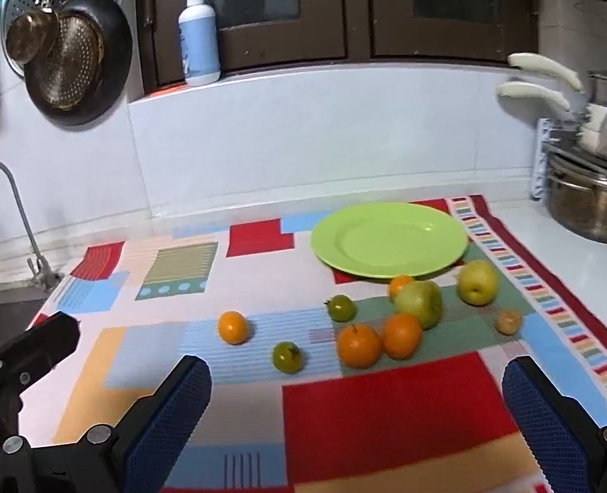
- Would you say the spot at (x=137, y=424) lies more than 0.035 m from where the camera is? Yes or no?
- Yes.
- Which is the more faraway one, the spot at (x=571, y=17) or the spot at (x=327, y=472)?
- The spot at (x=571, y=17).
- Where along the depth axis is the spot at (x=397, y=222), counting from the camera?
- Approximately 0.551 m.
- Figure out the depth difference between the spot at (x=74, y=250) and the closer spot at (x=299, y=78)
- Approximately 0.096 m.
